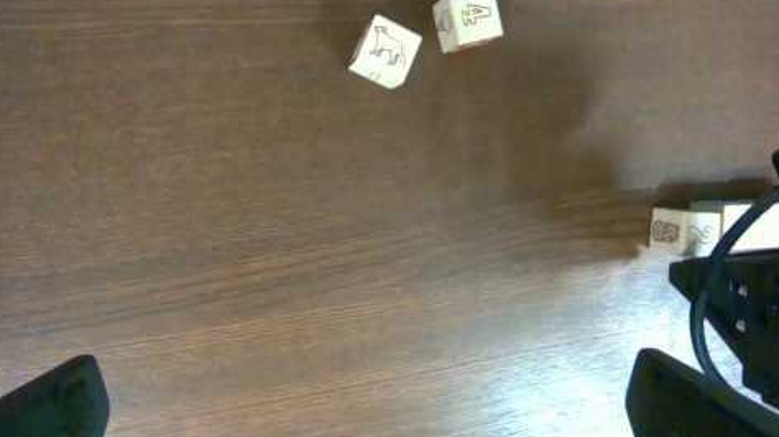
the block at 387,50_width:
0.032 meters
